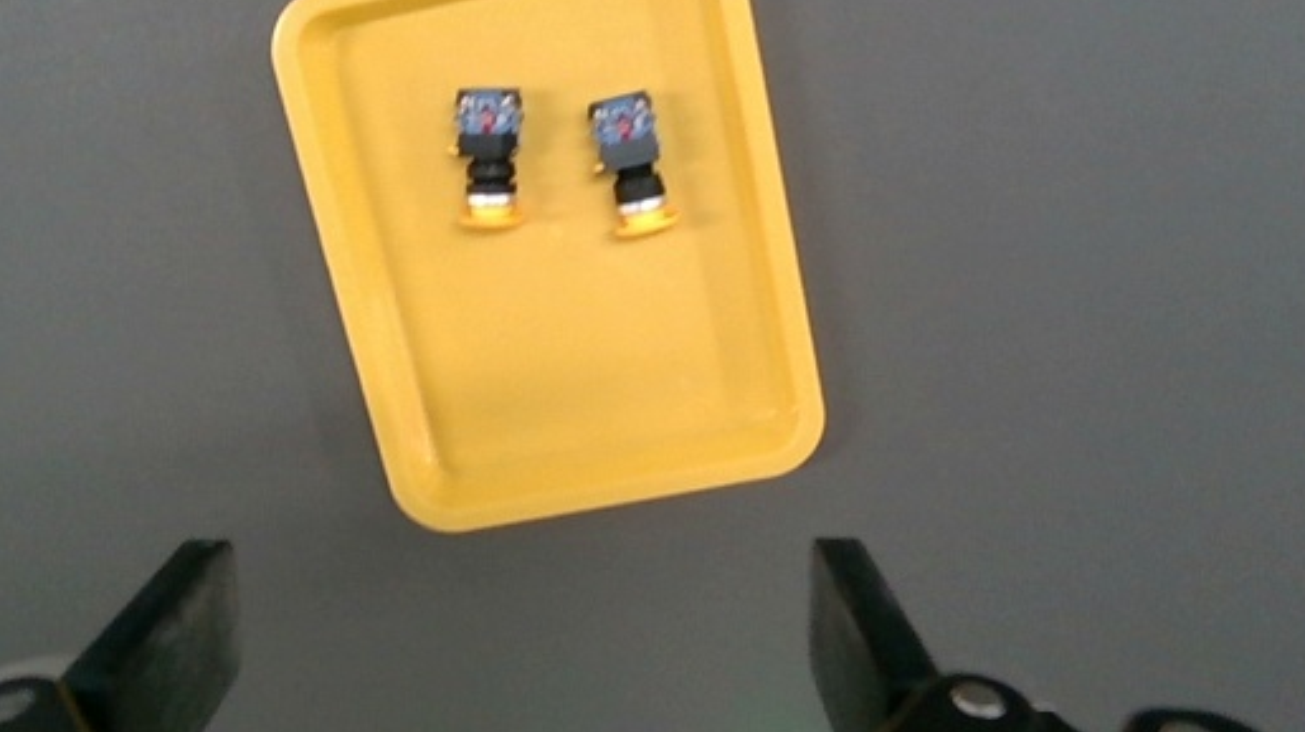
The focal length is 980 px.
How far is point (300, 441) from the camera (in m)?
0.633
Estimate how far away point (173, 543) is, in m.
0.655
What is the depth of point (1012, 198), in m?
0.568
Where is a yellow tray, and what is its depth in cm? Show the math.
Pixel: (553, 366)
Endpoints: (330, 264), (778, 179)
Size in pixels = √((778 − 330)² + (264 − 179)²) = 456 px
Actual size ≈ 26.2 cm
Depth = focal length × actual size ÷ size in pixels = 980 × 26.2 ÷ 456 = 56.3 cm
